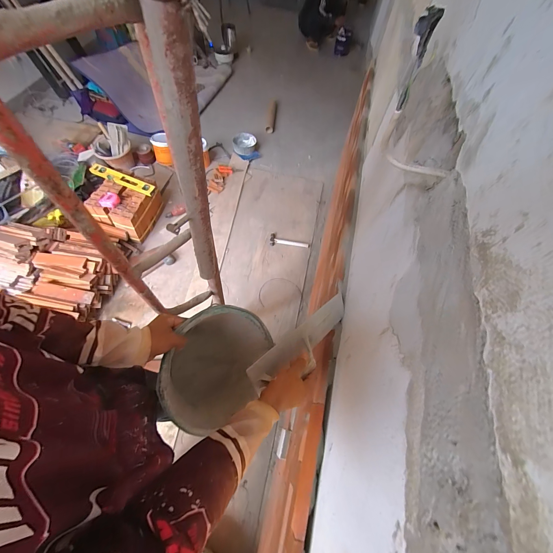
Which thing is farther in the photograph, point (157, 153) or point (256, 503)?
point (157, 153)

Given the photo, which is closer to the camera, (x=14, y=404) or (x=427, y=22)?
(x=14, y=404)

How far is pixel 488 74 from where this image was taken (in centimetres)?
28.0

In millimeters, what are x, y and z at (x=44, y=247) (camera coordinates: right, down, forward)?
(-1158, -143, 1289)

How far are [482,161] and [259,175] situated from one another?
1857mm

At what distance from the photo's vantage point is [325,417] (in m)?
0.58

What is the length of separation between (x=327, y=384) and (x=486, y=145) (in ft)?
1.76

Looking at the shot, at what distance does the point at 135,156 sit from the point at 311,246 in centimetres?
142.8

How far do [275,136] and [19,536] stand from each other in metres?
2.42

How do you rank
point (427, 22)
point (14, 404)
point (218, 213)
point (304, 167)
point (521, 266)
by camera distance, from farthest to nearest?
point (304, 167)
point (218, 213)
point (427, 22)
point (14, 404)
point (521, 266)

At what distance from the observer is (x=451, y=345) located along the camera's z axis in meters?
0.24

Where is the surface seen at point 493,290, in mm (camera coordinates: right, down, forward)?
(170, 11, 202)

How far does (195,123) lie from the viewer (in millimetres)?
325

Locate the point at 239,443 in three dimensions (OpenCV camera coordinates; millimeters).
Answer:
(-55, 248, 382)

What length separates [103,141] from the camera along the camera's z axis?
176.4 cm

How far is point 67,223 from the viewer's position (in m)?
1.50

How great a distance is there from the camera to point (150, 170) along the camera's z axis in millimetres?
1923

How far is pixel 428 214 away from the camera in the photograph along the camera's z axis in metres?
0.35

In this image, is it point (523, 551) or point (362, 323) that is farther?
point (362, 323)

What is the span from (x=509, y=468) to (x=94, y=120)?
282.3 centimetres

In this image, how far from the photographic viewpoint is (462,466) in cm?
19.1

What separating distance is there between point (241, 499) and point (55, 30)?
1.42 m

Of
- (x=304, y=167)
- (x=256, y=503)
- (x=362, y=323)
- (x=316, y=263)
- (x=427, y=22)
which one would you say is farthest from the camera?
(x=304, y=167)
